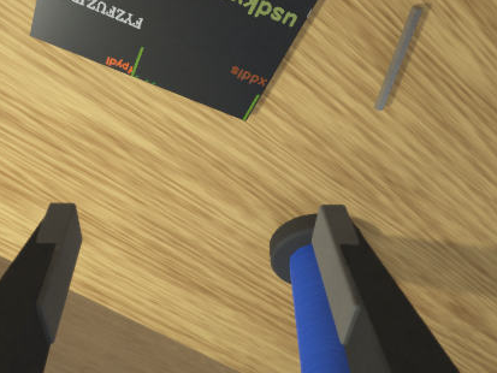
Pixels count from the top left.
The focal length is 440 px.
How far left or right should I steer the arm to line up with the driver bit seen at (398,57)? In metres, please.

right by 0.139

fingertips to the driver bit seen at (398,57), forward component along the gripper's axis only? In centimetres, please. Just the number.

18.6

